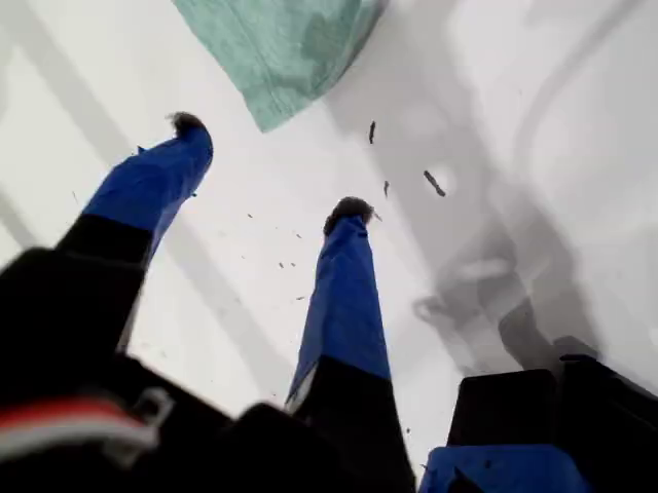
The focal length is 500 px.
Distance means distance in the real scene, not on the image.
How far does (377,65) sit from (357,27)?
1.9 centimetres

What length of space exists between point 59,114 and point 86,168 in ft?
0.13

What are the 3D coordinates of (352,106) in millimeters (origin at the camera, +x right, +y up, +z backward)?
(13, 70, -250)

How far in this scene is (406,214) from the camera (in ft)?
0.86

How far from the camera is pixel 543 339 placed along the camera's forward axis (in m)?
0.26

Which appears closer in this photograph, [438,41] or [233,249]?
[438,41]

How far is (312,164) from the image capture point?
27.4 cm

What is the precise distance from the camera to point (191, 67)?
28.0 centimetres

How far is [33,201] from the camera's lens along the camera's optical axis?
39.2 cm

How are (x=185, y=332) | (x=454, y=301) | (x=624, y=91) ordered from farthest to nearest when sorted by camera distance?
(x=185, y=332), (x=454, y=301), (x=624, y=91)

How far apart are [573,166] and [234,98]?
17.3 centimetres

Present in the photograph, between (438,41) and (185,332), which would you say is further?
(185,332)

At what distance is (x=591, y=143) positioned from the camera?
211 millimetres

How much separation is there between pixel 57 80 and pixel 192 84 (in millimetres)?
107

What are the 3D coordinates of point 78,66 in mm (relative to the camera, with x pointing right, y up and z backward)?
(-152, 112, -313)

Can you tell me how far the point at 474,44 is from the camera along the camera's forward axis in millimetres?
214

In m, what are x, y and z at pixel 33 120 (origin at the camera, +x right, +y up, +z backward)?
(-0.202, 0.087, -0.351)

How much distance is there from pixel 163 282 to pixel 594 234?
27.9 cm

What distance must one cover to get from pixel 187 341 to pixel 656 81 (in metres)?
0.33

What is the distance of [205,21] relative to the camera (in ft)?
0.87

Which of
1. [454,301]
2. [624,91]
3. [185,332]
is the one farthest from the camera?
[185,332]

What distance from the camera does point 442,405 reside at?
30.7 centimetres
